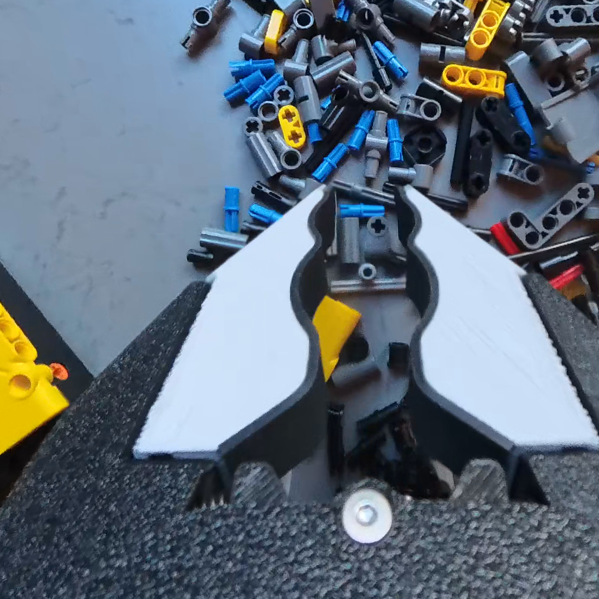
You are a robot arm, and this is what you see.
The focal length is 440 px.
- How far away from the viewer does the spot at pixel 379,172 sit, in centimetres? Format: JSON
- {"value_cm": 15.2}
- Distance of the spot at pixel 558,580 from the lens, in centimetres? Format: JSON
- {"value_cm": 4.7}
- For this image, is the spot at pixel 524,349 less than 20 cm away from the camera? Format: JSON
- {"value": true}
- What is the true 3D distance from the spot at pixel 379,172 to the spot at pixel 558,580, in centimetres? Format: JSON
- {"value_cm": 13.0}
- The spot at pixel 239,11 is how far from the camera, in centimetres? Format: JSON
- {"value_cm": 15.4}
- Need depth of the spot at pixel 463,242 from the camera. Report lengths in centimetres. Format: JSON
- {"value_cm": 10.1}
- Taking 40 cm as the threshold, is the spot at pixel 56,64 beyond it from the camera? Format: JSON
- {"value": false}
